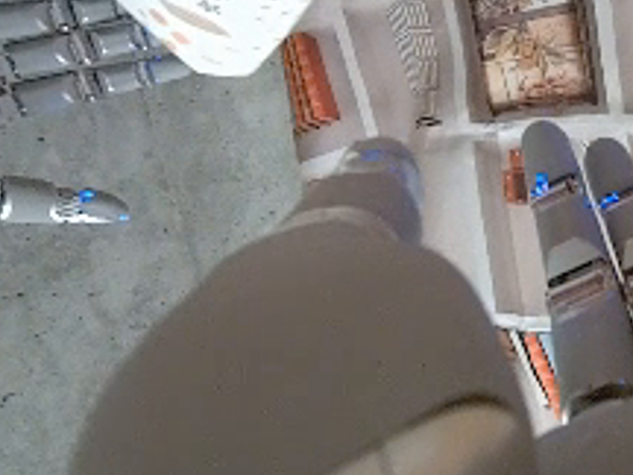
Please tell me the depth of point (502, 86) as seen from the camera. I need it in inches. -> The camera sees point (502, 86) at a depth of 24.7 inches.
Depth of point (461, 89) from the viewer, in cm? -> The depth of point (461, 89) is 67.4 centimeters.
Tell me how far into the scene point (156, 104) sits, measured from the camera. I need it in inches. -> From the viewpoint of this photo, point (156, 104) is 37.2 inches away.
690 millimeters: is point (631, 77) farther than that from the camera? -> no
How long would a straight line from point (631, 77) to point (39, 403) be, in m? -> Point (39, 403) lies at a distance from point (631, 77) of about 0.749 meters.
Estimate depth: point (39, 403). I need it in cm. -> Point (39, 403) is at a depth of 90.8 centimeters.
